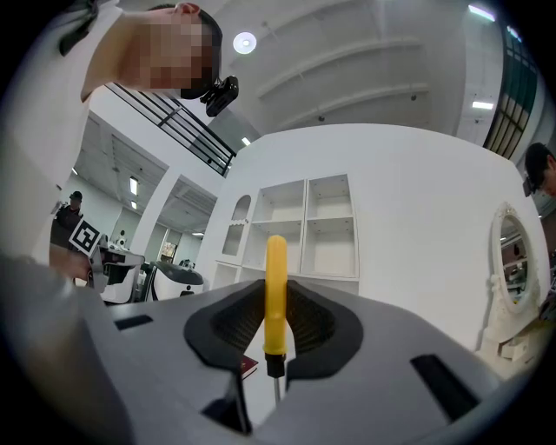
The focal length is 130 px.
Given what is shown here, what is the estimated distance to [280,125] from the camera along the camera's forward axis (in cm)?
424.7

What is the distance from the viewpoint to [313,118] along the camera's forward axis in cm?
374.9

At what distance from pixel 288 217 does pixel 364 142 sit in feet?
3.445

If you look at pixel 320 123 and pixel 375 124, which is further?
pixel 320 123

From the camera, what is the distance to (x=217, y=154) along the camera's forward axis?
2.531 metres

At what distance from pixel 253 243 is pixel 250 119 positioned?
153.89 inches

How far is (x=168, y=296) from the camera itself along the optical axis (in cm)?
89.2

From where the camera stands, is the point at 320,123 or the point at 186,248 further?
the point at 186,248

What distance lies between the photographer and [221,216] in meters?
1.880

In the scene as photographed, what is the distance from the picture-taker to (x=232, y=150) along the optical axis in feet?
9.155

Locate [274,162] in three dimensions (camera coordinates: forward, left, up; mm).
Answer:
(1695, 52, 767)

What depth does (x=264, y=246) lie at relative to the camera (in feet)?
3.508

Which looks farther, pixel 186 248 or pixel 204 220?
pixel 186 248

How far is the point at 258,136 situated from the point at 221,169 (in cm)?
191.4

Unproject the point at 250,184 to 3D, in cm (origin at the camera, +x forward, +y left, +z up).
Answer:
(176.6, 37.9, 47.1)

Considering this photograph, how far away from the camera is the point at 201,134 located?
7.114ft

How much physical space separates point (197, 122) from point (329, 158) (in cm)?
267.7
